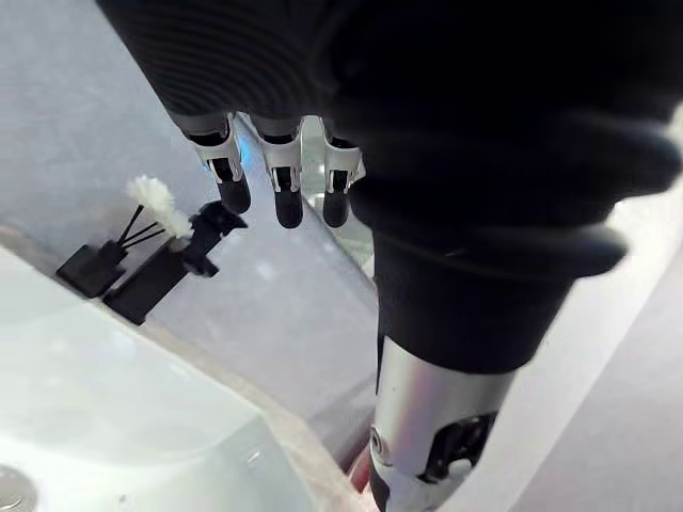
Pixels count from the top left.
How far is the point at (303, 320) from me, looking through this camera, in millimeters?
It's 577 mm away.

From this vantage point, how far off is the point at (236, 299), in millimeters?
501 mm from the camera.

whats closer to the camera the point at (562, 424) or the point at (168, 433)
It's the point at (168, 433).

